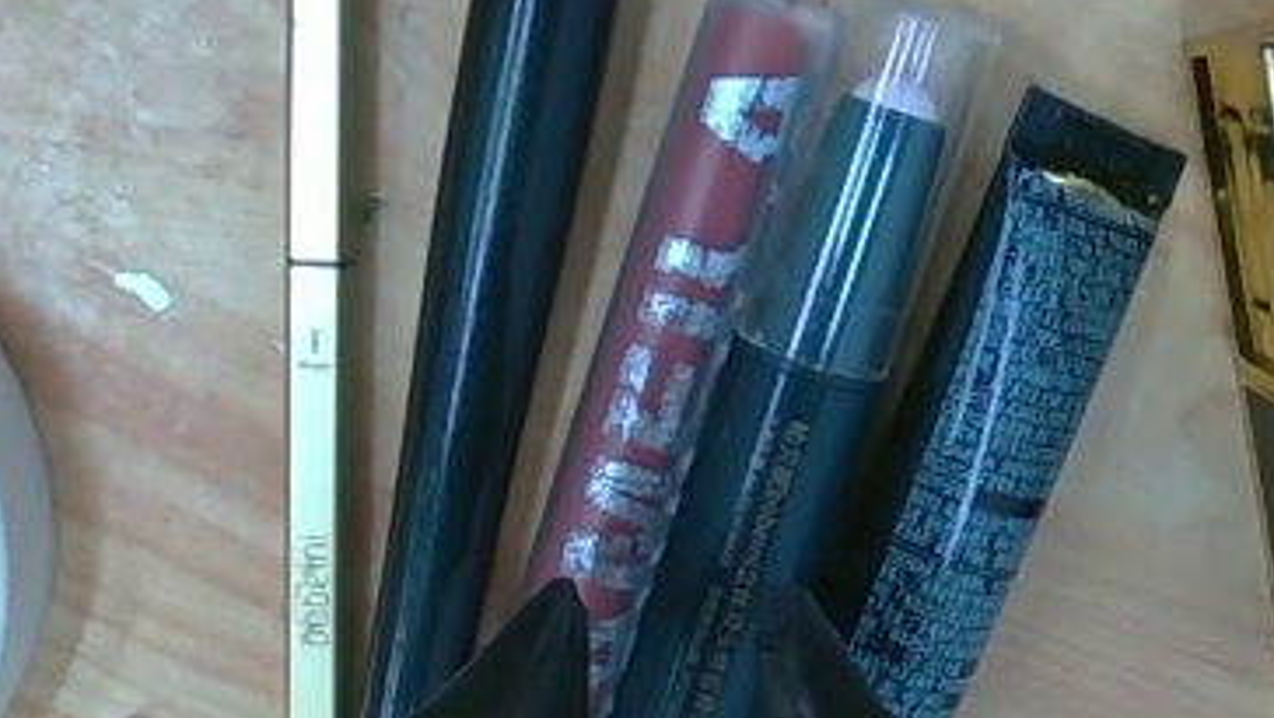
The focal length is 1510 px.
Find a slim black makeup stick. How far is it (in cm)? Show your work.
Location: (519, 71)
Endpoints: (444, 151), (578, 178)
Apparent span = √((578 − 444)² + (178 − 151)²) = 137 px
Real span ≈ 1.3 cm
Depth = focal length × real span ÷ apparent span = 1510 × 1.3 ÷ 137 = 14.3 cm
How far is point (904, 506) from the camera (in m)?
0.155
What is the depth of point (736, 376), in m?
0.156
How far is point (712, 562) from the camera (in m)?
0.157
